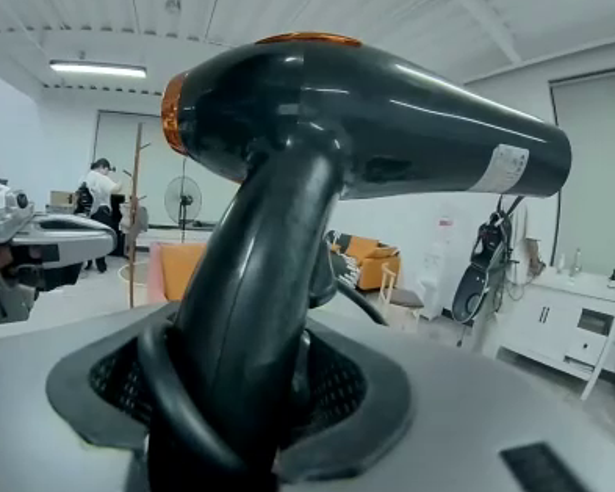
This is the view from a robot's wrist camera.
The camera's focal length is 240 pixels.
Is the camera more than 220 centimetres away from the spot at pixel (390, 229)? Yes
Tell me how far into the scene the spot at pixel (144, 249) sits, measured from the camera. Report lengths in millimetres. 3727 millimetres
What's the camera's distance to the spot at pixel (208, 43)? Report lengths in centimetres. 185.8 centimetres
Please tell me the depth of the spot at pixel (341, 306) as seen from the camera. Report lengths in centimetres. 303.1 centimetres
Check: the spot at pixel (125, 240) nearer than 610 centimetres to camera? Yes
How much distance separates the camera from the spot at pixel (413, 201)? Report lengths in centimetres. 331.3 centimetres
